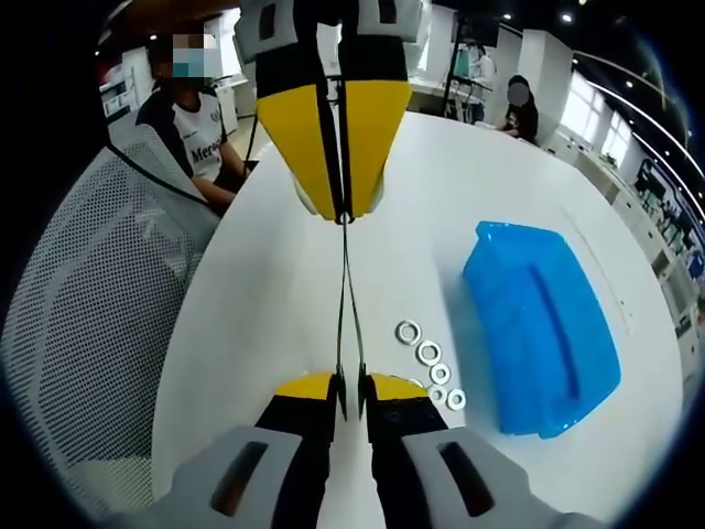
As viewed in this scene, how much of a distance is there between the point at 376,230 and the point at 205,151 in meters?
0.65

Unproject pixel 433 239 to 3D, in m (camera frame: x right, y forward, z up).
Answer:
(0.080, 0.227, 0.030)

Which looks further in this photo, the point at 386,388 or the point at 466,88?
the point at 466,88

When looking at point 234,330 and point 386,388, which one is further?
point 234,330

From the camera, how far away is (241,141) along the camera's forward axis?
228.9 cm

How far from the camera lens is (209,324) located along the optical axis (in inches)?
6.16

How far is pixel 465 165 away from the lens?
35.6cm

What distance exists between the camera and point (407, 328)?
166 mm

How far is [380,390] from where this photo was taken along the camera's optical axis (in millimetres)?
87

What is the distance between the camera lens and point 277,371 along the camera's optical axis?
0.460ft

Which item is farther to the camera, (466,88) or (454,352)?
(466,88)

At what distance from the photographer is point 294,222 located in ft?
0.77

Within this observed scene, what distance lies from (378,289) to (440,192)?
0.18 metres

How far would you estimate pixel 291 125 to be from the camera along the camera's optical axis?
0.06 m

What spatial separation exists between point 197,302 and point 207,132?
662mm

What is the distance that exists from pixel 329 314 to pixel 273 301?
0.05 metres

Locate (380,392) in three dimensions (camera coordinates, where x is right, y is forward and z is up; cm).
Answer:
(1.0, 8.6, -5.0)
